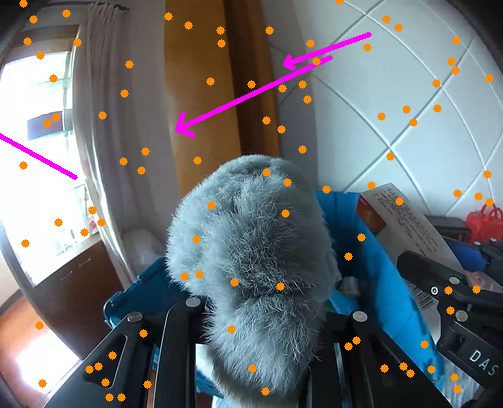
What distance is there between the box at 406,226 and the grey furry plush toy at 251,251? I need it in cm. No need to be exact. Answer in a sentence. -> The straight-line distance between the box at 406,226 and the grey furry plush toy at 251,251 is 12 cm.
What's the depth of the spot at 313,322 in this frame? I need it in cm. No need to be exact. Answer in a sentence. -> From the lens, the spot at 313,322 is about 6 cm away.
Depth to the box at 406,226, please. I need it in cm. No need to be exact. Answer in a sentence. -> Looking through the camera, the box at 406,226 is about 11 cm away.
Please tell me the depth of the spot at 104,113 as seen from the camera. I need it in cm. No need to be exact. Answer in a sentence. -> The estimated depth of the spot at 104,113 from the camera is 83 cm.
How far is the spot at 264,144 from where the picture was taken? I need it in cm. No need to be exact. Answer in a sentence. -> As far as I can tell, the spot at 264,144 is 64 cm from the camera.
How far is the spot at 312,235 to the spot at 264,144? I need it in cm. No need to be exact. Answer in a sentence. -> Taking depth into account, the spot at 312,235 and the spot at 264,144 are 62 cm apart.
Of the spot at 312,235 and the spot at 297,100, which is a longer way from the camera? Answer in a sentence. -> Looking at the spot at 312,235 and the spot at 297,100, the one further back is the spot at 297,100.
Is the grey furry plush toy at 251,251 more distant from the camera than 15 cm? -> No.
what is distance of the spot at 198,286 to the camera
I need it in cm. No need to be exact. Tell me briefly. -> The spot at 198,286 is at a depth of 7 cm.
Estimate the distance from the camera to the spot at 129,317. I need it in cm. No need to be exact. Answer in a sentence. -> The spot at 129,317 has a depth from the camera of 6 cm.
